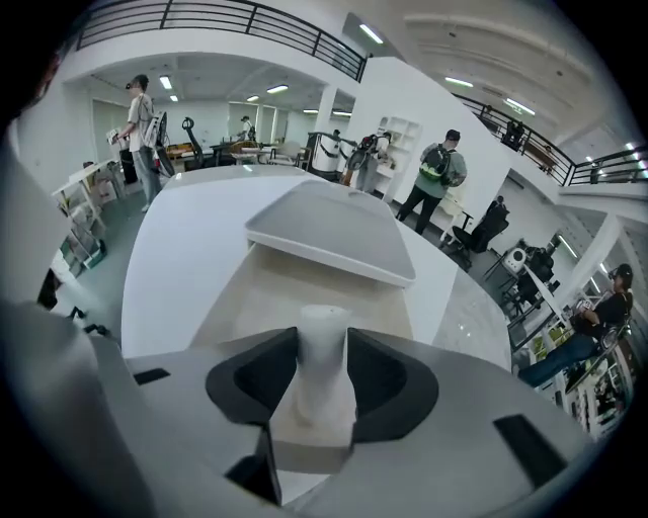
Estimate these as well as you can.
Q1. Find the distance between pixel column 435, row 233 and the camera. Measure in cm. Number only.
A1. 276

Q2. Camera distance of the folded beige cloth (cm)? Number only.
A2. no folded beige cloth in this image

